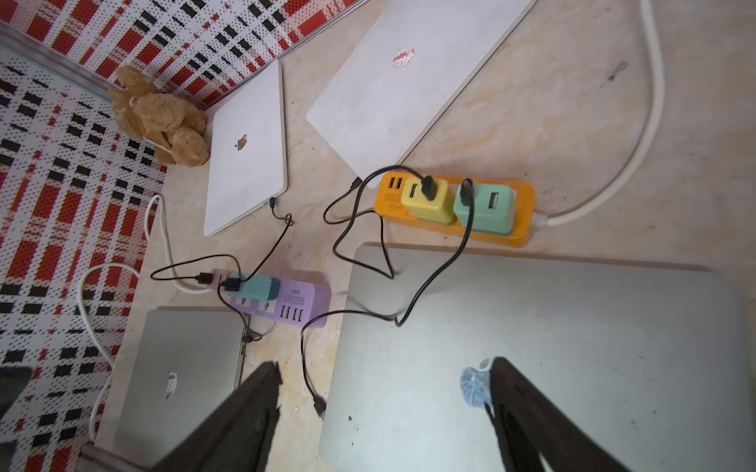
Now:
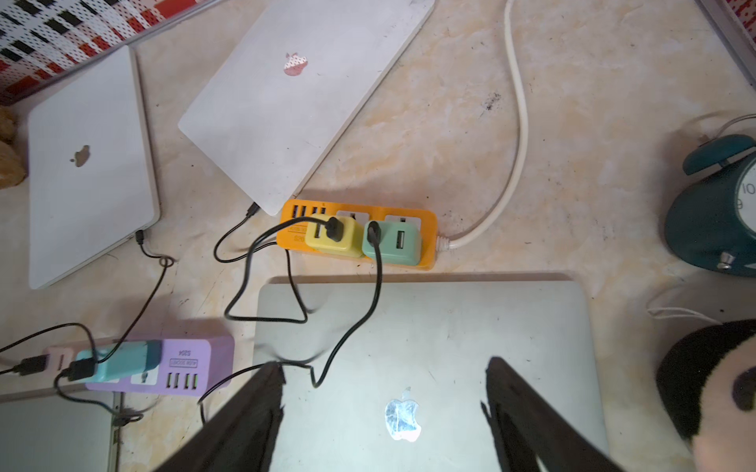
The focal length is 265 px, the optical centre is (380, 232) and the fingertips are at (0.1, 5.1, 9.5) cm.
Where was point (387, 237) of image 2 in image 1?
[480, 197]
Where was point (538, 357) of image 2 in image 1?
[656, 355]
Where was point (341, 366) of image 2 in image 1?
[420, 324]
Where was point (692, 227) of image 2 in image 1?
out of view
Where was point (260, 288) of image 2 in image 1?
[356, 249]
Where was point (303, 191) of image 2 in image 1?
[400, 167]
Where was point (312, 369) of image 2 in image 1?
[395, 322]
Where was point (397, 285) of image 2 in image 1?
[484, 257]
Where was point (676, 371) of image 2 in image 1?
out of view
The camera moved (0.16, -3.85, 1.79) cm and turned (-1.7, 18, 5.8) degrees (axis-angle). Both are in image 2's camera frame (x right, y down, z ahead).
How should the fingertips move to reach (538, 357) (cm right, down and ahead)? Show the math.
Same point in image 1: (656, 355)
Lens distortion: small
Without the rotation = (656, 355) rotated by (1.7, -18, -5.8) degrees = (528, 302)
Parallax in y = 302 - 357 = -55 px
Pixels from centre = 302 - 232 = 70 px
Depth = (focal length * move down - pixels from centre * move ahead) / parallax = (265 * (-3.85) - 70 * 1.79) / (-55) = (-1020.25 - 125.3) / (-55) = -1145.55 / (-55) = 20.8 cm
Right of the camera ≈ 12.4 cm
Down from the camera ≈ 9.2 cm
From the fingertips = (right, down, depth) - fingertips = (12.4, 9.2, 20.8) - (0.1, 5.1, 9.5) = (12.3, 4.1, 11.3) cm
Would the fingertips close on that exact spot? no
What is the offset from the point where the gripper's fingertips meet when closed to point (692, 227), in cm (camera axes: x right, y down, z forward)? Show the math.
Same point in image 1: out of view, so can't triangulate
Depth by eye ≈ 19.6 cm
Right of the camera = (x - centre x) * depth / focal length = (692 - 380) * 19.6 / 265 = 23.1 cm
Down from the camera = (y - centre y) * depth / focal length = (227 - 232) * 19.6 / 265 = -0.4 cm
From the fingertips = (right, down, depth) - fingertips = (23.1, -0.4, 19.6) - (0.1, 5.1, 9.5) = (23.0, -5.5, 10.1) cm
Would the fingertips close on that exact spot? no
